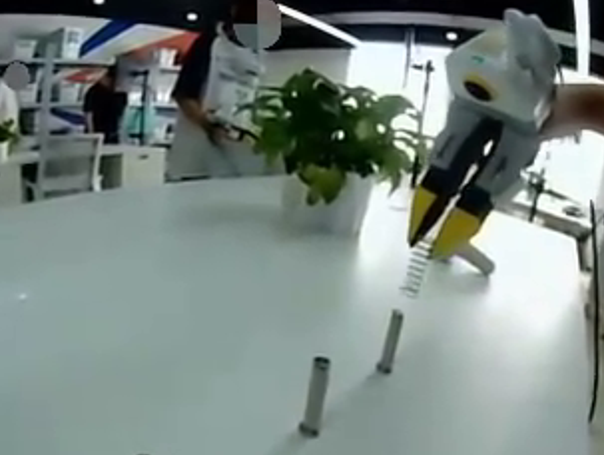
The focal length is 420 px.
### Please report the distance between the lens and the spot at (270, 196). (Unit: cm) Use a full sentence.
The camera sees the spot at (270, 196) at a depth of 120.6cm.

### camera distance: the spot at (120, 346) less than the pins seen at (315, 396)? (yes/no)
no

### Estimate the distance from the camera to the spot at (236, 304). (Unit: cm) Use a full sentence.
The picture puts the spot at (236, 304) at a depth of 45.5cm.

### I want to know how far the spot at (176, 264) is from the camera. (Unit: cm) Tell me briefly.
The depth of the spot at (176, 264) is 56.5cm.

